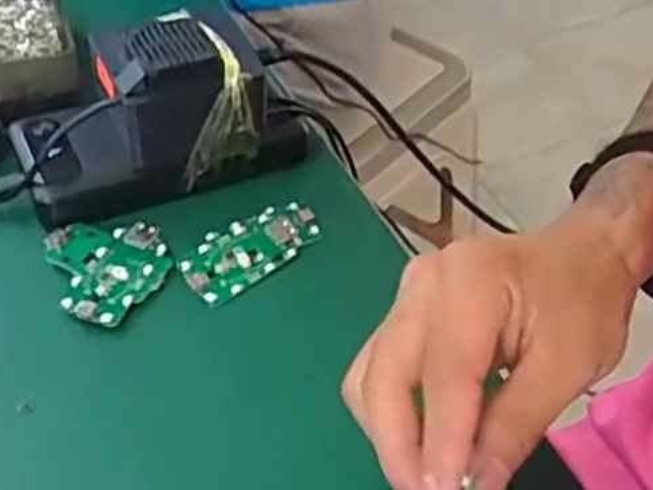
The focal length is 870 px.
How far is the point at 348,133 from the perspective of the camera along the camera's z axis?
91.1 centimetres

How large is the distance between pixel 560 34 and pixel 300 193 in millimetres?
1661

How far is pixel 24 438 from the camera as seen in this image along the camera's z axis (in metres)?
0.383

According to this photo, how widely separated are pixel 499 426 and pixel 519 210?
3.997ft

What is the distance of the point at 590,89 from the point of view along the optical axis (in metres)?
1.739

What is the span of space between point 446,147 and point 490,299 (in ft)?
2.375

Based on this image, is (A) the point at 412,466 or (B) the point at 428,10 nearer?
(A) the point at 412,466

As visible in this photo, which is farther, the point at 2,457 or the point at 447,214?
the point at 447,214

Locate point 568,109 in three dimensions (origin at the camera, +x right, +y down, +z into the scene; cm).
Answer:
(47.2, -26.5, 169.9)

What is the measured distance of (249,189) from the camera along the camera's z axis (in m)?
0.496

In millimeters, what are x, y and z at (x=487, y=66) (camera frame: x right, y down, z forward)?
(357, -395, 1928)

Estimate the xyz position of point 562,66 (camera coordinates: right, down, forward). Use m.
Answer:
(0.505, -0.382, 1.858)

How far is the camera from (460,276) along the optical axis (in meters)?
0.297

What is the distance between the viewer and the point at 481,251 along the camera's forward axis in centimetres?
29.9

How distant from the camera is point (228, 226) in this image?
1.532ft

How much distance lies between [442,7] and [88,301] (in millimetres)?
1768

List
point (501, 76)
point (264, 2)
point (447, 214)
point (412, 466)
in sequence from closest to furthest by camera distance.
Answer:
point (412, 466)
point (264, 2)
point (447, 214)
point (501, 76)

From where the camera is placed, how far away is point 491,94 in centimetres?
179.1

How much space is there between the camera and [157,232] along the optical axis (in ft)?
1.496

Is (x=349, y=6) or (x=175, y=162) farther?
(x=349, y=6)

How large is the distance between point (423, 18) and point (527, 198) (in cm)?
70.3

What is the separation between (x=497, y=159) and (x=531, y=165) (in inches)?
2.64

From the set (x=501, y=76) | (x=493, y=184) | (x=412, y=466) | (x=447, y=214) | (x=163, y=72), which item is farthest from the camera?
(x=501, y=76)
